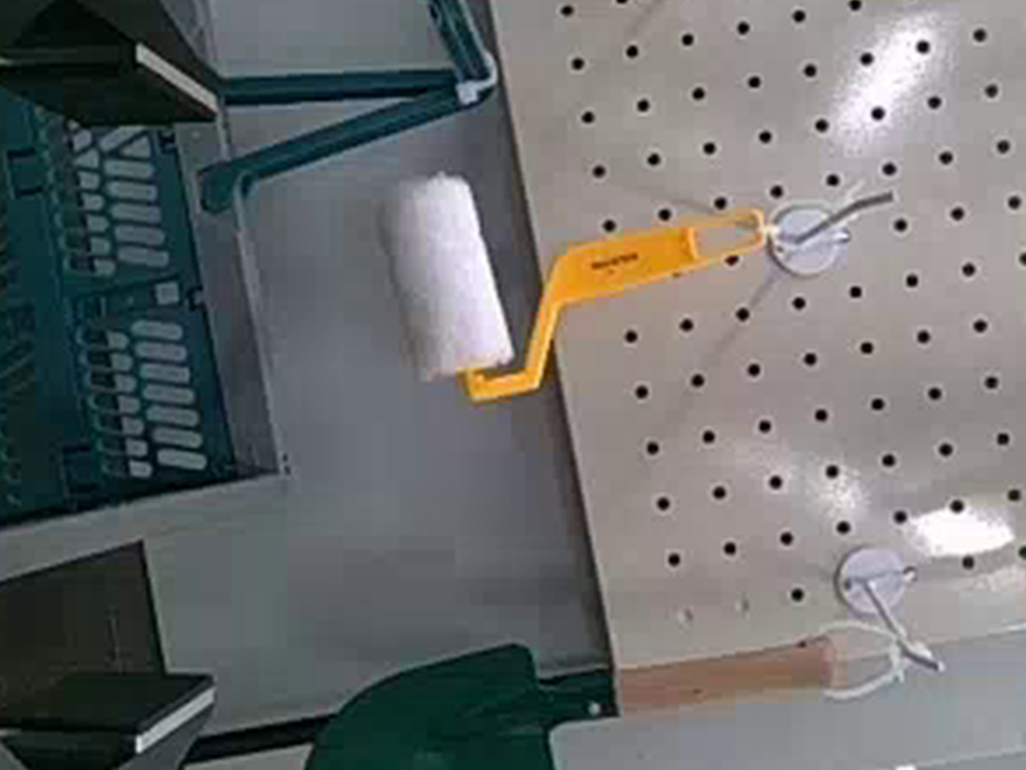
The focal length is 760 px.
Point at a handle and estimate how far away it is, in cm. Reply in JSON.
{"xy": [789, 666], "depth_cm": 29.9}
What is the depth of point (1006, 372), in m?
0.38
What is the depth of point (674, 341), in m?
0.39
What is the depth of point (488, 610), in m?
0.42
